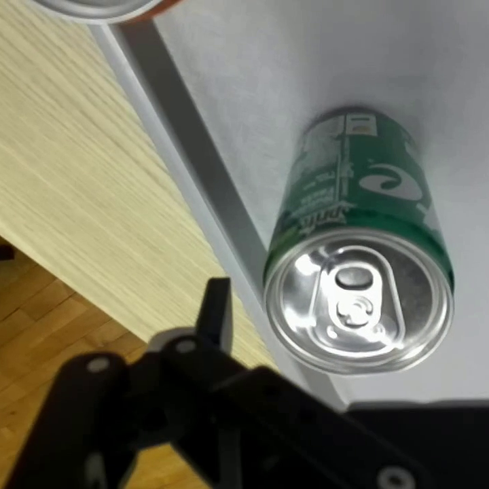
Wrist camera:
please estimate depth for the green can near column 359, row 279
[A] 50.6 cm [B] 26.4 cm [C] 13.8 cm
C
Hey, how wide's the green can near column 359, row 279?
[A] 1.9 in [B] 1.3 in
A
